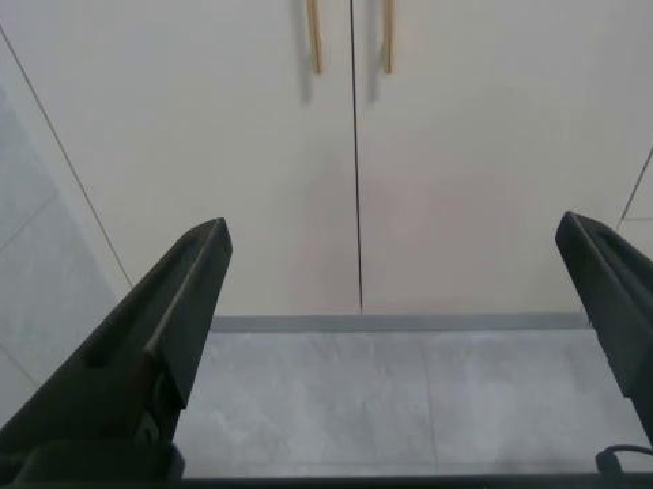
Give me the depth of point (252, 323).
~0.956m.
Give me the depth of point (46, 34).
~0.539m.
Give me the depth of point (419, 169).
~0.622m.
